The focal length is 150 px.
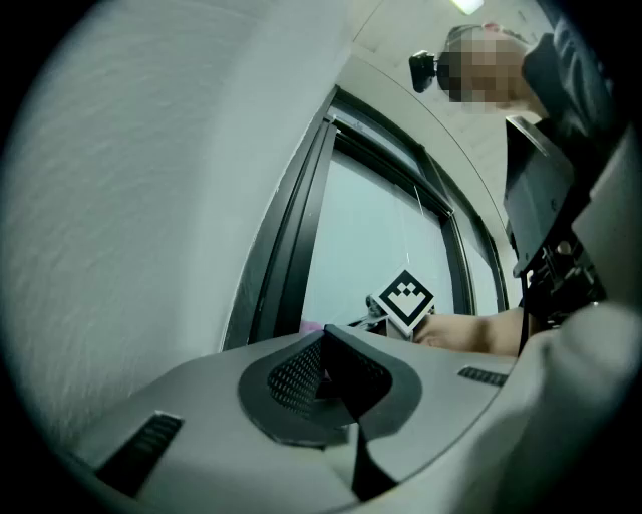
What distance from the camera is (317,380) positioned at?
9.4 cm

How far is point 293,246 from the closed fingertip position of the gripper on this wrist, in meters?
0.186

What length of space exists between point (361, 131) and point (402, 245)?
18.64 inches

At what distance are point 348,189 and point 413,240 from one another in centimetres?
33.5

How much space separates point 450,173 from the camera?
1.380m

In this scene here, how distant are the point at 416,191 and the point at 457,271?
18.37 inches

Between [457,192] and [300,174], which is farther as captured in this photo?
[457,192]

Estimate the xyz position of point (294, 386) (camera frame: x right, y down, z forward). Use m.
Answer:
(-0.016, 0.073, 0.070)

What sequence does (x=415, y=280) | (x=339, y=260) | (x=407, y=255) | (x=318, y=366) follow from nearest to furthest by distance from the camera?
(x=318, y=366), (x=415, y=280), (x=339, y=260), (x=407, y=255)

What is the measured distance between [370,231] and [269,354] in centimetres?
45.4

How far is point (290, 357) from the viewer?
6.9cm

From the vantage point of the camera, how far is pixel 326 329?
100mm

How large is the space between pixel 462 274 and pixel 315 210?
2.634 ft

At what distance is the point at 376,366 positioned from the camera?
2.38 inches

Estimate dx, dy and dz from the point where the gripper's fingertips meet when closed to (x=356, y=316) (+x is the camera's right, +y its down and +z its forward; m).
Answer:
(0.075, 0.093, 0.240)

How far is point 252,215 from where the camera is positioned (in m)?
0.242

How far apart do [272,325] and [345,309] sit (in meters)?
0.188

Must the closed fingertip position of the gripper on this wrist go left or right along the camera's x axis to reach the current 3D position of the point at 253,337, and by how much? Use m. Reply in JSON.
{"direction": "left", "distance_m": 0.108}

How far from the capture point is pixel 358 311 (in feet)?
1.171

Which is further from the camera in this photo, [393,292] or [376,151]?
[376,151]

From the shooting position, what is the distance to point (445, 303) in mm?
546

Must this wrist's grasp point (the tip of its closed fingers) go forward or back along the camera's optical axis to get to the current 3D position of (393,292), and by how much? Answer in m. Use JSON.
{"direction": "forward", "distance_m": 0.064}

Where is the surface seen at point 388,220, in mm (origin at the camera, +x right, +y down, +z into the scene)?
(245, -135, 527)

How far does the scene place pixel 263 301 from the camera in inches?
8.53

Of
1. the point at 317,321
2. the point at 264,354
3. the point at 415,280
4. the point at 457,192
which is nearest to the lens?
the point at 264,354

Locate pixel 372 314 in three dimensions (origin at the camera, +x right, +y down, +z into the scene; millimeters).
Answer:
(68, 79, 193)

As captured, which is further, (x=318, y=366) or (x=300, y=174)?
(x=300, y=174)
